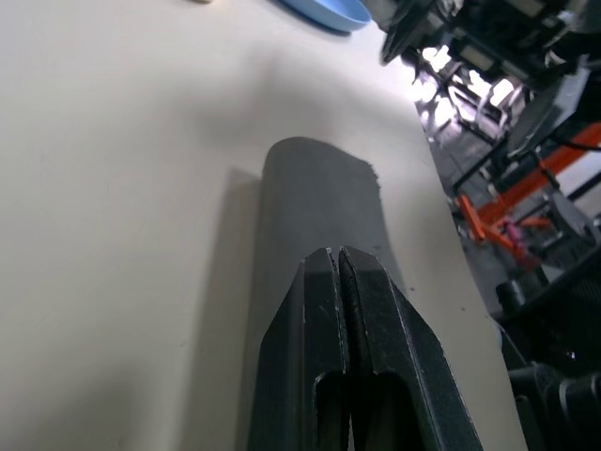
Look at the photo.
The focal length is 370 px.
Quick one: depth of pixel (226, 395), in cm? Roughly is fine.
Around 11 centimetres.
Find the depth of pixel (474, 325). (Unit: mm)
213 millimetres, roughly.
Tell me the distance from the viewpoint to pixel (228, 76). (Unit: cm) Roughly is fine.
25 centimetres from the camera.
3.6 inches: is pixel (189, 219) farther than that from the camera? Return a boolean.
True
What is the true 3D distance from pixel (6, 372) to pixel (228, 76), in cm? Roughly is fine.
My estimate is 22 centimetres.
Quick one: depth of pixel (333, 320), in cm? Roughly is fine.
It's roughly 7 centimetres from the lens.
